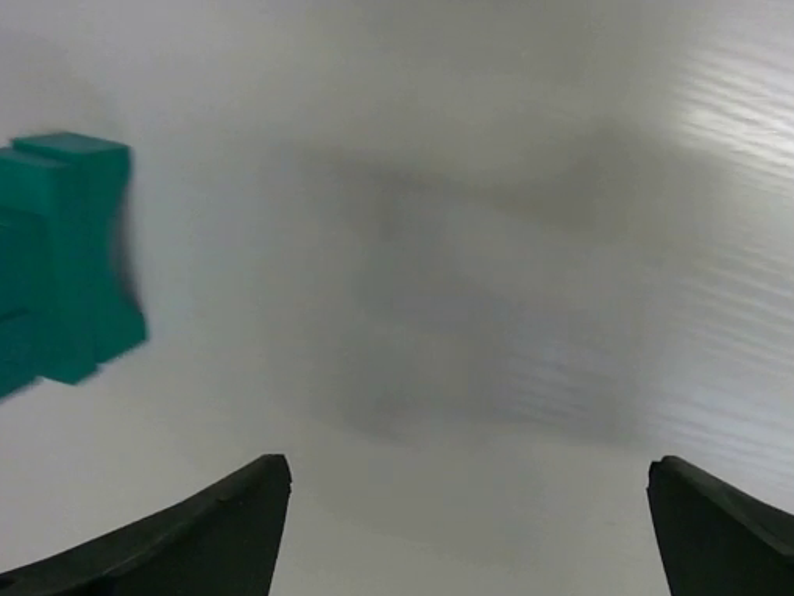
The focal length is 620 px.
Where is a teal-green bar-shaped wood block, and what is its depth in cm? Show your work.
Position in the image: (25, 183)
Endpoints: (25, 154), (81, 379)
Size in the image = √((81 - 25)² + (379 - 154)²) = 232 px
Real size ≈ 7.5 cm
Distance = focal length × real size / size in the image = 620 × 7.5 / 232 = 20.0 cm
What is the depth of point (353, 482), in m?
0.253
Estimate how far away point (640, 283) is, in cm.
19.4
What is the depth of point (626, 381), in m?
0.209
